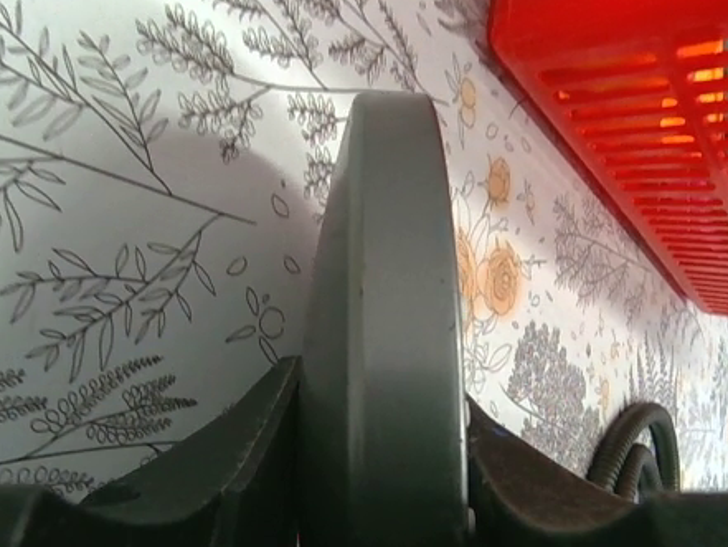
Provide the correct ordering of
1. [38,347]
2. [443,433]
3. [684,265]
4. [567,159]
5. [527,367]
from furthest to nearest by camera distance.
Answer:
[684,265] → [567,159] → [527,367] → [38,347] → [443,433]

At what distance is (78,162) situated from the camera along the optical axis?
124 mm

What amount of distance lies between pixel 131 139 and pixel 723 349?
2.184 feet

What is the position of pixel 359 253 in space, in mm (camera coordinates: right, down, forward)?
(-1, -2, 81)

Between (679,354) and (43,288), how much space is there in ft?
1.608

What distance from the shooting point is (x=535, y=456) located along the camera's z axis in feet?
0.293

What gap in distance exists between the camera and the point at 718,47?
203 millimetres

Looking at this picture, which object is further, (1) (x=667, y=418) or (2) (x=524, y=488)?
(1) (x=667, y=418)

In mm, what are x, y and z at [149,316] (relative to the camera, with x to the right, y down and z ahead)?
(-45, 9, 136)

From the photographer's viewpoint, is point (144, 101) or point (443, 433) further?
point (144, 101)

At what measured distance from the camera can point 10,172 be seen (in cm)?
11.4

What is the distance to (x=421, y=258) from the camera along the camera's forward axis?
8.2 cm

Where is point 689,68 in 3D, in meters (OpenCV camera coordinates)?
(0.106, -0.067, 0.212)

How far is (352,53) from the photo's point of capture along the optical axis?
0.188 meters

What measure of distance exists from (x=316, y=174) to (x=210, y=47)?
43mm

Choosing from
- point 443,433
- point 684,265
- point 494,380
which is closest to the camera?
point 443,433

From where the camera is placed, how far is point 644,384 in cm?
42.2

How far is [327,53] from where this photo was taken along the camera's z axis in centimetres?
18.0

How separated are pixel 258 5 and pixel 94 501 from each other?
0.419ft

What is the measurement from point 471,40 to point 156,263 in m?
0.159

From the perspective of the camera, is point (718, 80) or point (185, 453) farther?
point (718, 80)

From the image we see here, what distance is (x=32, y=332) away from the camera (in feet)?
0.383

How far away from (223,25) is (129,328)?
0.239 feet
